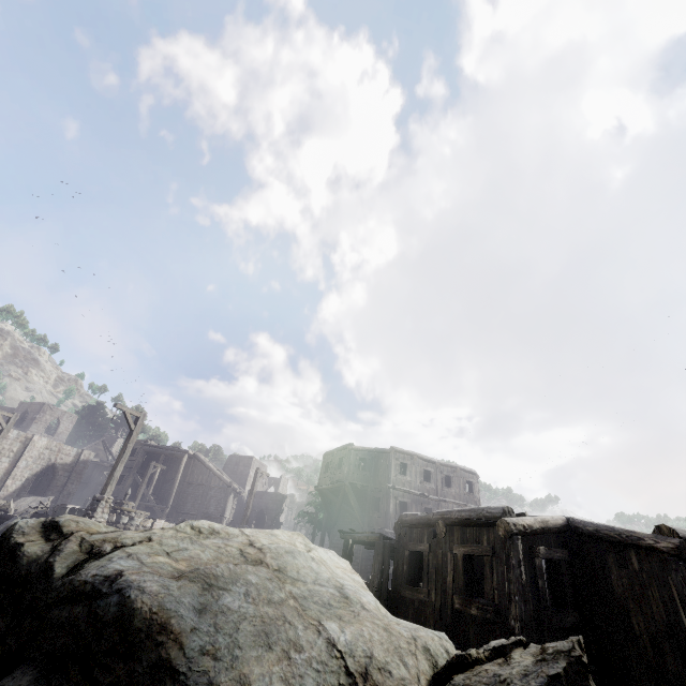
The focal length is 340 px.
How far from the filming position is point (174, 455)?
36.4m

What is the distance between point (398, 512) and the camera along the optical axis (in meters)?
24.0

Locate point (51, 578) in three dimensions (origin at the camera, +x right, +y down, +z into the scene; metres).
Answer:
(-3.11, 2.51, 3.66)

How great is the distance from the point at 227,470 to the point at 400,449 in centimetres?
3487

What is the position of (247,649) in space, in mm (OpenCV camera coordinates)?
(-1029, 3283, 3680)

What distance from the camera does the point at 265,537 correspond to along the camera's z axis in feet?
20.5

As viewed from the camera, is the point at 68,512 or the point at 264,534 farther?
the point at 68,512

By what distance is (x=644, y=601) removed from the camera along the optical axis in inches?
290

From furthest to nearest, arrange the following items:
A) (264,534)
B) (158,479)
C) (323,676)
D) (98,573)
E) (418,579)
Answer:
(158,479) → (418,579) → (264,534) → (323,676) → (98,573)

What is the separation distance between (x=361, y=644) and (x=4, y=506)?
65.0 ft

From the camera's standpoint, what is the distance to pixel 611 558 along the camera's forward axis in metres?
8.16

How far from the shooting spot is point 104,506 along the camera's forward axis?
13664 millimetres

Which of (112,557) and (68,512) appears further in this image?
(68,512)

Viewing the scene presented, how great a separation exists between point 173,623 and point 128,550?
1.36 metres

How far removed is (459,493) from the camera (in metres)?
27.5

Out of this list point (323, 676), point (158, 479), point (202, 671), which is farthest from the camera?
point (158, 479)

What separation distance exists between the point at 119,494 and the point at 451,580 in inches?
1442

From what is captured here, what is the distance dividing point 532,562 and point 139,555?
8416 millimetres

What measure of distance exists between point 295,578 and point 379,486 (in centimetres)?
2140

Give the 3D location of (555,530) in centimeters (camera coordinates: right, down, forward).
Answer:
(551, 485, 889)

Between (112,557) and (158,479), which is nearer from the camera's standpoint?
(112,557)

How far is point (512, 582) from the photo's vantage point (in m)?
7.66

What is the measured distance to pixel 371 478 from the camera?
26.5 m
